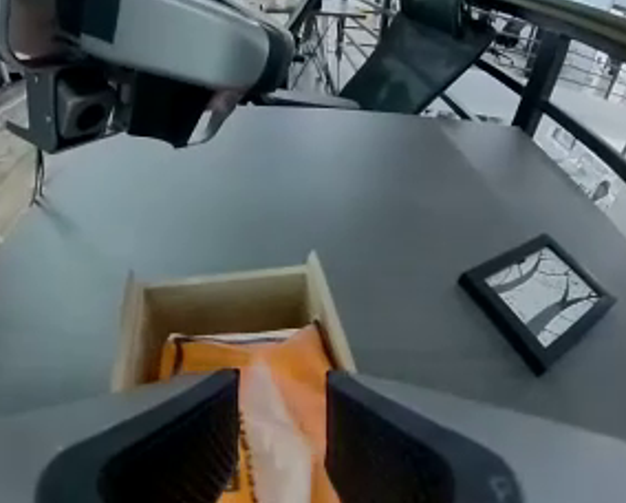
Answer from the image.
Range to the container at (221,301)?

22.0 cm

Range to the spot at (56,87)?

13.9 cm

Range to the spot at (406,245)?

35.0 cm

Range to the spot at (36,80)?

13.7 cm

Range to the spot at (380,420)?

8.6 cm

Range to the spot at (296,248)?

33.2 cm

